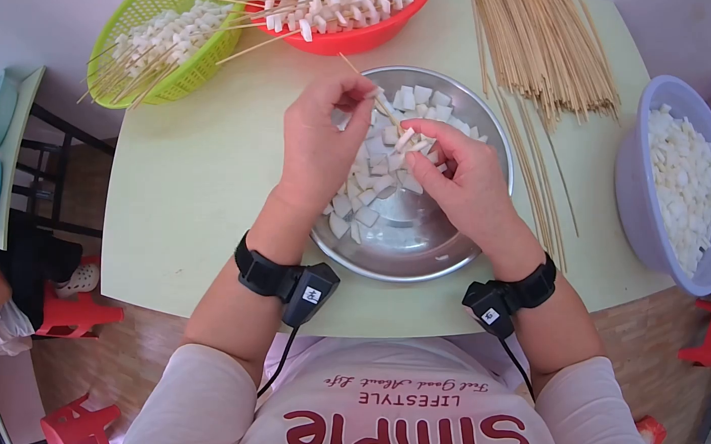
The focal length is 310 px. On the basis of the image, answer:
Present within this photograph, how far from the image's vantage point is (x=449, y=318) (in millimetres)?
333

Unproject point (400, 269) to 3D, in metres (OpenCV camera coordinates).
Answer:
(0.047, 0.050, 0.320)

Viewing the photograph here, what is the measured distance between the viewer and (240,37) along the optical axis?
391mm

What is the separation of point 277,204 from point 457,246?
19.7cm

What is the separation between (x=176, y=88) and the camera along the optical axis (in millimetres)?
344

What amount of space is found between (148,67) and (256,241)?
0.999 ft

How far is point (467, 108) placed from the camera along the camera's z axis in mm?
346

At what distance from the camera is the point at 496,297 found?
26.8 cm

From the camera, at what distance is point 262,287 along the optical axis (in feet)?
0.923

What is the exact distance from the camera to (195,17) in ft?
1.091

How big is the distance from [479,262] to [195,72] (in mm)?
428

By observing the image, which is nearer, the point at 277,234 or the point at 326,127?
the point at 326,127

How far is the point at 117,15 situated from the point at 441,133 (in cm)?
55.7

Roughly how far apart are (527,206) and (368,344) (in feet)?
0.912

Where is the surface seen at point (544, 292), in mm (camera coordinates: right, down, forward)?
(179, 73, 252)

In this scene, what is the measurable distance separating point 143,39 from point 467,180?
0.458 meters

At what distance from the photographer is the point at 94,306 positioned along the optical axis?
90.3 centimetres

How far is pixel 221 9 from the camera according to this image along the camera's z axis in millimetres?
351

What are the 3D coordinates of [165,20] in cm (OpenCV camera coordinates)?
(-31.0, -31.2, 35.0)

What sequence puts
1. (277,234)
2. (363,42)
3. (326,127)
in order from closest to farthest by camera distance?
(326,127) → (277,234) → (363,42)

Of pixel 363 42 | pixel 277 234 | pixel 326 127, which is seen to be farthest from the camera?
pixel 363 42

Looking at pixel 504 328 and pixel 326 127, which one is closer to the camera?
pixel 326 127

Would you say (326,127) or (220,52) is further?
(220,52)
